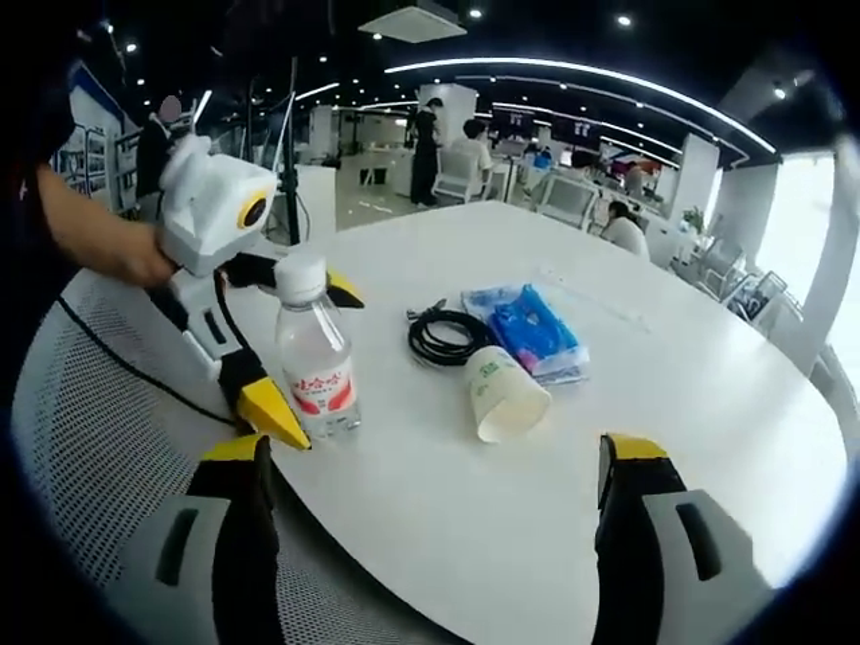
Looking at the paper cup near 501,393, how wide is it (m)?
0.065 metres
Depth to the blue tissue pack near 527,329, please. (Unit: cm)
36.6 centimetres
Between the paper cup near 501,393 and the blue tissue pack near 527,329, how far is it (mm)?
155 millimetres
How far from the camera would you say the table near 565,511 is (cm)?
19.5 centimetres
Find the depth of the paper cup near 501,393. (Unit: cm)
23.5 centimetres
